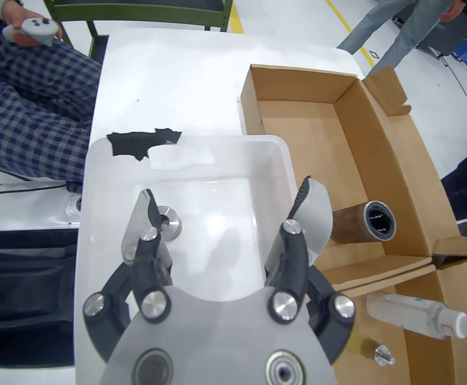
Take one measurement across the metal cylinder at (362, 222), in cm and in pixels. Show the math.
Physical size ≈ 5.1 cm
Edge pixels: (361, 203), (364, 242)
Size in pixels = sqrt((364 - 361)^2 + (242 - 203)^2) = 39 px
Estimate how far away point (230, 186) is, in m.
0.27
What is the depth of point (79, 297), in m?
0.12
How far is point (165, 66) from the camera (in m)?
0.33
